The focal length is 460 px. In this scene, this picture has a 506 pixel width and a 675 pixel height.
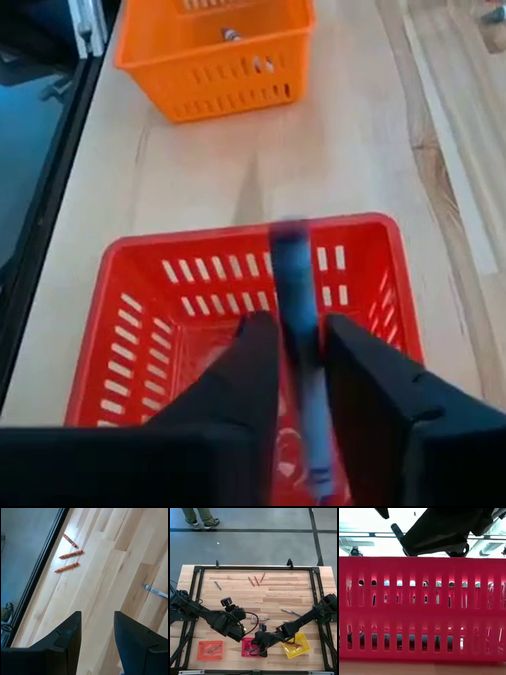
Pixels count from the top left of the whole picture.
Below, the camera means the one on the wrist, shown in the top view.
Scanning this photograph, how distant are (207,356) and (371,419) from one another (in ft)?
0.483

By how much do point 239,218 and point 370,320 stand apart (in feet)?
0.323

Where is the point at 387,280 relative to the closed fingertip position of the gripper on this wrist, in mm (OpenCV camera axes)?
(35, -9, 53)

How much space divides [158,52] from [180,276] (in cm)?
18.2

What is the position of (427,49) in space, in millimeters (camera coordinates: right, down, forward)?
(114, -133, 293)

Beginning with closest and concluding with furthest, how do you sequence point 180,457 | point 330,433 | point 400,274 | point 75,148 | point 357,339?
1. point 180,457
2. point 357,339
3. point 330,433
4. point 400,274
5. point 75,148

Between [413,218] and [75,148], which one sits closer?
[413,218]

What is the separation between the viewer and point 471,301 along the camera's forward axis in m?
0.201

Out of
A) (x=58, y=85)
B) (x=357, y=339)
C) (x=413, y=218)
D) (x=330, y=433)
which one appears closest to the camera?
(x=357, y=339)

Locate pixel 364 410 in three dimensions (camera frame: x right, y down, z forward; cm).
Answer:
(1.9, 2.6, 7.5)

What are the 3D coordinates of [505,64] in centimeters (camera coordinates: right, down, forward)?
(15.5, -11.6, 27.3)

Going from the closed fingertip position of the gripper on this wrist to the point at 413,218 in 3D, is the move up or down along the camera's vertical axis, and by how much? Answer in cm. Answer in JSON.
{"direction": "up", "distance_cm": 3.6}

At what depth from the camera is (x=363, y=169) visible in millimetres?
253

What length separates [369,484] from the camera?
7.4 cm

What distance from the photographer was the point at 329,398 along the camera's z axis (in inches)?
3.76

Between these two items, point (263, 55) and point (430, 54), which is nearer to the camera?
point (263, 55)

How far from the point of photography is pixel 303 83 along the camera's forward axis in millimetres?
273

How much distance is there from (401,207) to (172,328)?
13.0 cm

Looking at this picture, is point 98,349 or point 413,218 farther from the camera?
point 413,218

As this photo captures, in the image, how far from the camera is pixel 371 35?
1.025ft

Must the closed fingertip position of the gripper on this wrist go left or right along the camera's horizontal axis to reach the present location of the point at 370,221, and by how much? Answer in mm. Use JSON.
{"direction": "right", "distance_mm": 29}

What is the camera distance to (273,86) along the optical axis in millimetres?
272

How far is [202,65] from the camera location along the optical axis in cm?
25.3

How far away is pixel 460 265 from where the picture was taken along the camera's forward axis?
0.211 metres

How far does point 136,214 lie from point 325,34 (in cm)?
18.8

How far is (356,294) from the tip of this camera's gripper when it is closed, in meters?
0.089
